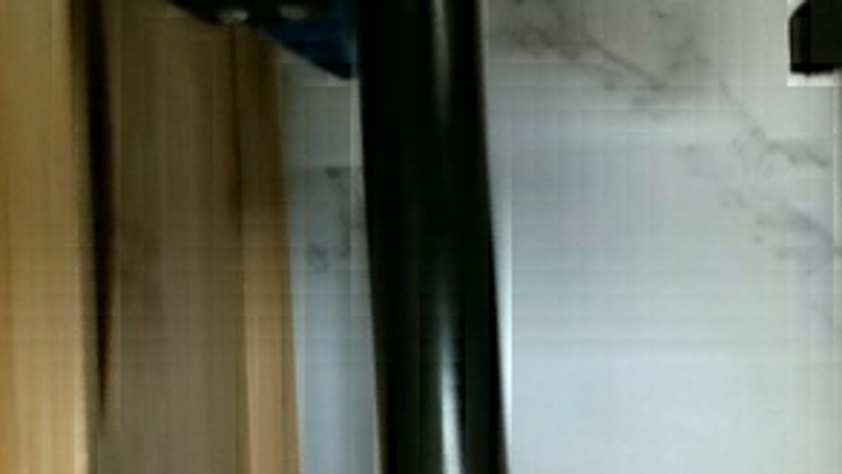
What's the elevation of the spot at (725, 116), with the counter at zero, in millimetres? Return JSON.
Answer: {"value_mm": 0}
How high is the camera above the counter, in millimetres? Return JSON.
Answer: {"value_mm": 228}
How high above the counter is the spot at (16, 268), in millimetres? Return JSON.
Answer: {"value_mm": 131}
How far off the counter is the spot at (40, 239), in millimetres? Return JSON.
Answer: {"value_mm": 131}
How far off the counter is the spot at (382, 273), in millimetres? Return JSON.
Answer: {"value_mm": 88}
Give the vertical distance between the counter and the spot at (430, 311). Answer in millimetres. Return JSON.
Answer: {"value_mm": 91}
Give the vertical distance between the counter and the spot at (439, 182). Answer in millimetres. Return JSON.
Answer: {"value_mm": 90}
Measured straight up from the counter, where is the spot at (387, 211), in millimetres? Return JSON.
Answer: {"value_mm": 89}
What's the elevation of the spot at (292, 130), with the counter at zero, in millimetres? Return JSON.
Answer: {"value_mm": 0}
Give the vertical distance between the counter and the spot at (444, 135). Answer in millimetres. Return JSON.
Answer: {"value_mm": 90}
